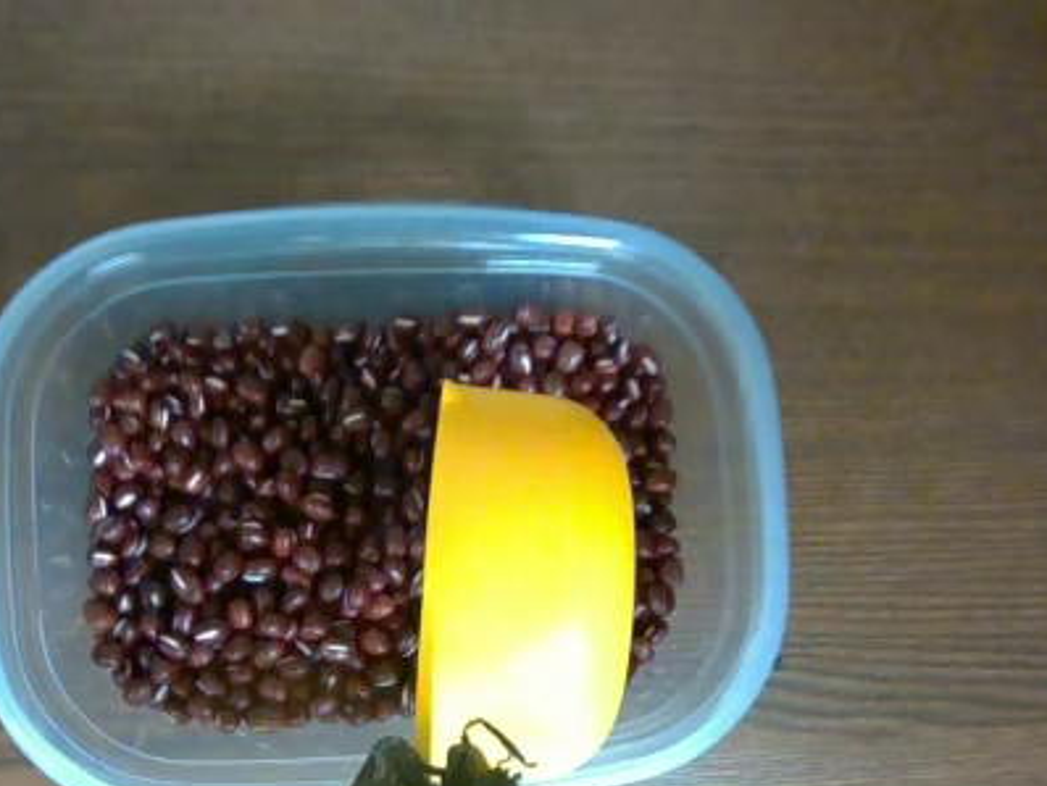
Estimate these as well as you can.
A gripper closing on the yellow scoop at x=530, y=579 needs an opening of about 1.0 inches.
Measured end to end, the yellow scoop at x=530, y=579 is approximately 1.8 inches.
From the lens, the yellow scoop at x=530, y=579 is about 4.0 inches away.
